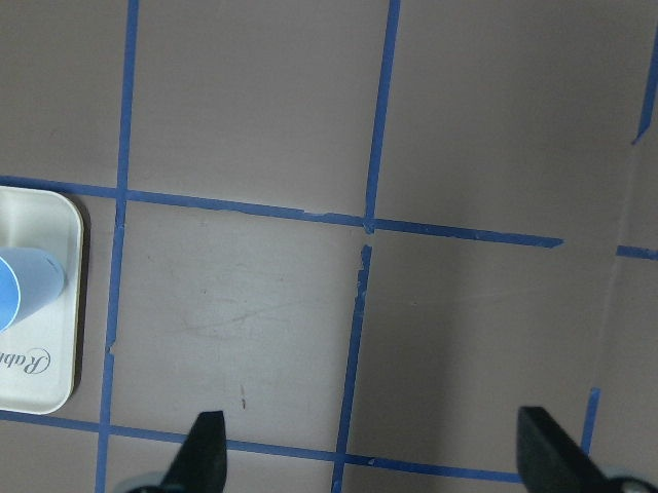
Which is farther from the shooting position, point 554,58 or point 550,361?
point 550,361

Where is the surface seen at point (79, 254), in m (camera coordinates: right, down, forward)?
(-0.243, 0.006, 0.459)

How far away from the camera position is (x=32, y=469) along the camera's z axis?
494mm

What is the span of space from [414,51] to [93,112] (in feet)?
1.014

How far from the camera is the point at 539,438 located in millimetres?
130

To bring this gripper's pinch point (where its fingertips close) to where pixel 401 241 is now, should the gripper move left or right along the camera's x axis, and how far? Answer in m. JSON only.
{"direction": "right", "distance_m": 0.055}

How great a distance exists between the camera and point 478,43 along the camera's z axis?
0.439m

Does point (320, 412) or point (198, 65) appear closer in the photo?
point (198, 65)

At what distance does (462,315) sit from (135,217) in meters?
0.333

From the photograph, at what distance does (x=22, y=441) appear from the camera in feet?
1.610

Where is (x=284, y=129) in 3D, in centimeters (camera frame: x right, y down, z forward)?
(-4.5, -11.2, 45.1)

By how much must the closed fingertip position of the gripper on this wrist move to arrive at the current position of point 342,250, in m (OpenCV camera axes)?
(-0.002, -0.056, 0.302)

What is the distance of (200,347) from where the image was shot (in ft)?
1.562

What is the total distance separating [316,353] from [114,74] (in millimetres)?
330

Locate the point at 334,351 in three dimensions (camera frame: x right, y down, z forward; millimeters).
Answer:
(3, 103, 473)

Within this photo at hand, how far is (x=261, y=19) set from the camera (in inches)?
17.37

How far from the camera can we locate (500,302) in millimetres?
464

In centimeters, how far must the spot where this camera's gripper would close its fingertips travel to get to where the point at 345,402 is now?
33.3

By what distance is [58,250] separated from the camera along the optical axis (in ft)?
1.528

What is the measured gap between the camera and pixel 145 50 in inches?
17.59

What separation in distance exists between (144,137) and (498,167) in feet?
1.106

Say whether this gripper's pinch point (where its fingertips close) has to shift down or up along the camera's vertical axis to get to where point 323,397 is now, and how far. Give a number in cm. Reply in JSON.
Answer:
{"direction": "down", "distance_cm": 9.3}

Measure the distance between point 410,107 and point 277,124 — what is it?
0.415ft

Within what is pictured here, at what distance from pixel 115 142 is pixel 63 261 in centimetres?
12.8

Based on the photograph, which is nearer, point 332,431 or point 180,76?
point 180,76
